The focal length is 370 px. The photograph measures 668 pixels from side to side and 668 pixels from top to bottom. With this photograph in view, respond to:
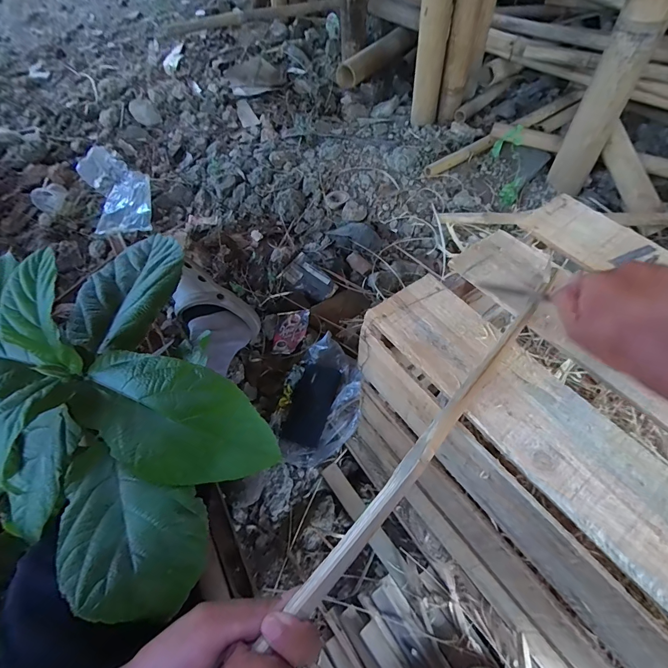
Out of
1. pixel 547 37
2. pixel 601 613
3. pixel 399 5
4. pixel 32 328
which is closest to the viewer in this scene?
pixel 601 613

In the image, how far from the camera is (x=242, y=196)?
1.048 metres

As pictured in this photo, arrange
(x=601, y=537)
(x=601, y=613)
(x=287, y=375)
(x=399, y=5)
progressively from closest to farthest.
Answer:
(x=601, y=537) → (x=601, y=613) → (x=287, y=375) → (x=399, y=5)

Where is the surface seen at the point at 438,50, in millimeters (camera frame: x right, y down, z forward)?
(300, -814, 1049)

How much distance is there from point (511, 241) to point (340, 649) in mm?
620

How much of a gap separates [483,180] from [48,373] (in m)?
1.128

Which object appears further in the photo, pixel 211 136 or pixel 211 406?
pixel 211 136

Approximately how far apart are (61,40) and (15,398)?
1.973 meters

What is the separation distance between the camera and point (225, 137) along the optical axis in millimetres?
1217

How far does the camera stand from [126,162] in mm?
1142

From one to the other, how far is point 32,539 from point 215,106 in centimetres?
134.5

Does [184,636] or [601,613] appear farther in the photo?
[601,613]

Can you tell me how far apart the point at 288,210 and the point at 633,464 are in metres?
0.945

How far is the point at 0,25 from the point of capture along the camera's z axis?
1627mm

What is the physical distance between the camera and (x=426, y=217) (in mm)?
1036

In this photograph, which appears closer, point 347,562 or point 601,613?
point 347,562

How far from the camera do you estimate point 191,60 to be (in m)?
1.465

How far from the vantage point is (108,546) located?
355mm

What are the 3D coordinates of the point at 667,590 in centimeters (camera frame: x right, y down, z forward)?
(22.8, 17.5, 25.0)

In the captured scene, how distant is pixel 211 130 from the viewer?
1.245 m

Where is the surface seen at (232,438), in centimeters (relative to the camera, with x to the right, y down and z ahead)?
(-10.5, 10.8, 37.9)

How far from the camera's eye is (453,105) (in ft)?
3.840

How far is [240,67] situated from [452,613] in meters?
1.815
